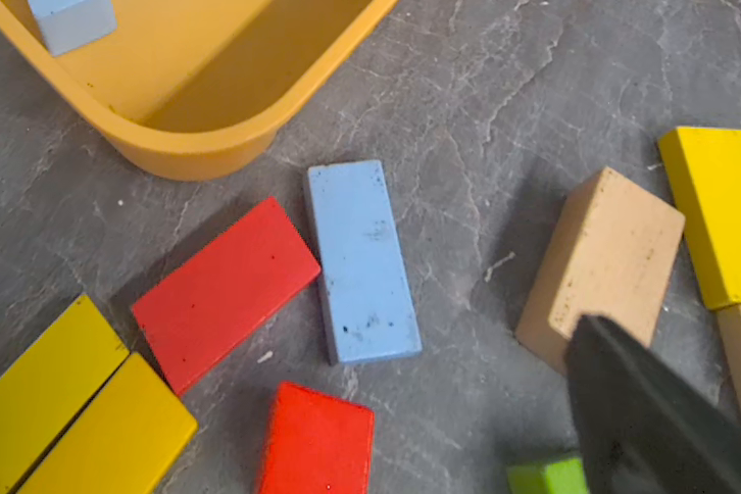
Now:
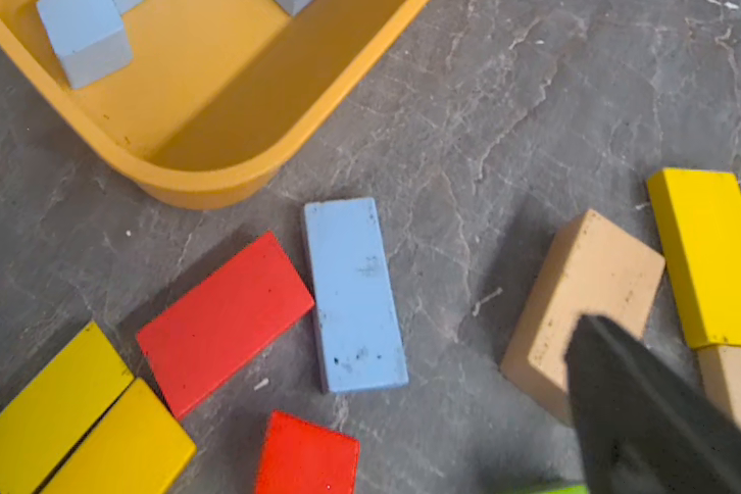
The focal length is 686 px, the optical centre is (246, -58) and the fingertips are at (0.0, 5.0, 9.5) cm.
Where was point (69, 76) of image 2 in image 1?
[49, 41]
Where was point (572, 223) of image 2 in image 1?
[585, 183]
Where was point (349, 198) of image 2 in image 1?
[354, 161]
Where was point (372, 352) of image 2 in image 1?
[383, 319]
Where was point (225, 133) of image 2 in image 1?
[220, 96]
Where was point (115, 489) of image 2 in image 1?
[111, 471]
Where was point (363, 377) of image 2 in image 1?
[374, 345]
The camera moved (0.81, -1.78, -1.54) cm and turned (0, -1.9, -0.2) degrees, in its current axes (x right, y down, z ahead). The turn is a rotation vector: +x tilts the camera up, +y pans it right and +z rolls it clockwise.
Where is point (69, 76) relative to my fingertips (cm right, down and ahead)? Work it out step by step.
Same point in image 1: (49, 41)
Lens distortion: small
Without the rotation = (49, 41) rotated by (0, 1.9, 0.2) degrees = (73, 39)
Disparity in y = 39 - 76 = -37 px
Pixels from centre = 39 - (-58) = 97 px
Depth = (focal length * move down - pixels from centre * move ahead) / disparity = (686 * (-1.78) - 97 * (-1.54)) / (-37) = (-1221.08 - (-149.38)) / (-37) = -1071.7 / (-37) = 29.0 cm
Right of the camera ≈ -7.5 cm
Down from the camera ≈ 5.3 cm
Offset = (right, down, depth) - fingertips = (-7.5, 5.3, 29.0) - (0.0, 5.0, 9.5) = (-7.5, 0.3, 19.5) cm
Is that point where the fingertips would close? no
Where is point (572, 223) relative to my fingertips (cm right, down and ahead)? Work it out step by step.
Same point in image 1: (585, 183)
Lens distortion: small
Without the rotation = (585, 183) rotated by (0, 1.9, 0.2) degrees = (613, 188)
Disparity in x = 613 - 572 = 41 px
Pixels from centre = 613 - 246 = 367 px
Depth = (focal length * move right - pixels from centre * move ahead) / disparity = (686 * 0.81 - 367 * (-1.54)) / 41 = (555.66 - (-565.18)) / 41 = 1120.84 / 41 = 27.3 cm
Right of the camera ≈ 13.0 cm
Down from the camera ≈ 10.5 cm
Offset = (right, down, depth) - fingertips = (13.0, 10.5, 27.3) - (0.0, 5.0, 9.5) = (13.0, 5.5, 17.8) cm
Is that point where the fingertips would close? no
